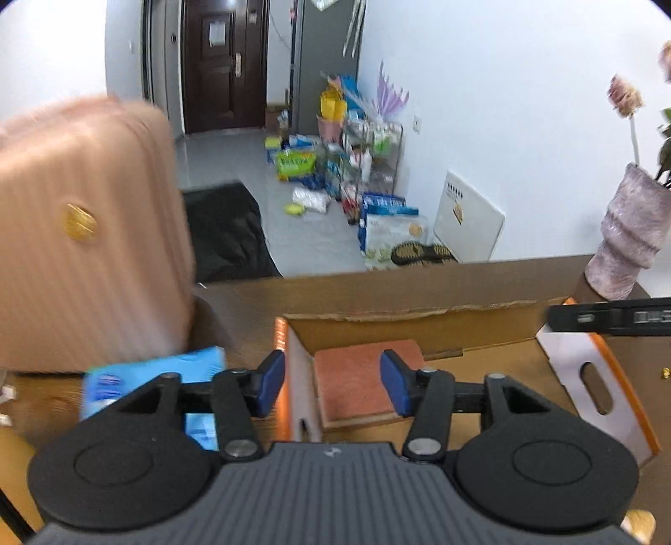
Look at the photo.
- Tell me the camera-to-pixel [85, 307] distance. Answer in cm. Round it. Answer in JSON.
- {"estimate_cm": 19}
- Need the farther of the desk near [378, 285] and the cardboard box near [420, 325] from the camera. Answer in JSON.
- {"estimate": "desk"}
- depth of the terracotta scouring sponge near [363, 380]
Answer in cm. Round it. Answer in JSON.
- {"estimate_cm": 25}
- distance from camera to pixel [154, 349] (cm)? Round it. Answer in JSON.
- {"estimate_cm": 23}
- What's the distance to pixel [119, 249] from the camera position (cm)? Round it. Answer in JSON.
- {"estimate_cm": 17}
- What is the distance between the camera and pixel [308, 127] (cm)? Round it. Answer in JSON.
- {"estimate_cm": 254}
